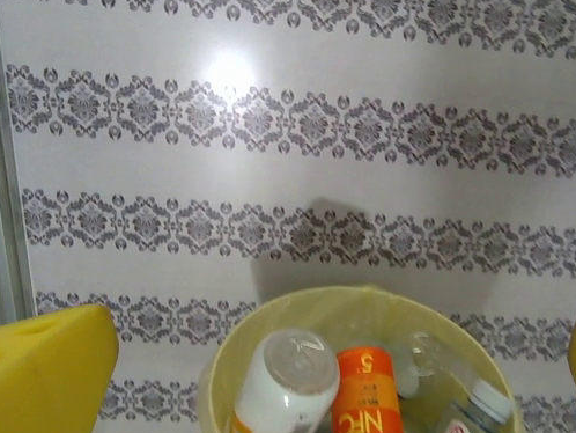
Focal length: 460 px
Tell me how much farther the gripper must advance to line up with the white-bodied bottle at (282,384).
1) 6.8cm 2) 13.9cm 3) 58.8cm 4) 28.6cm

2

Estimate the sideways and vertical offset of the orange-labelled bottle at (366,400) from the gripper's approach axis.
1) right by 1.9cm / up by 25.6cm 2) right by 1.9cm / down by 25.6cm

2

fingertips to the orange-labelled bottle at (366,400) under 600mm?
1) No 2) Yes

2

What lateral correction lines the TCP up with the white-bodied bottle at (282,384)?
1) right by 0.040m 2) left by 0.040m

2

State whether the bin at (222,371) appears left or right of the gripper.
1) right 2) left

2

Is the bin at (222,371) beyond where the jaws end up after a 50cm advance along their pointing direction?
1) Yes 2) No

2

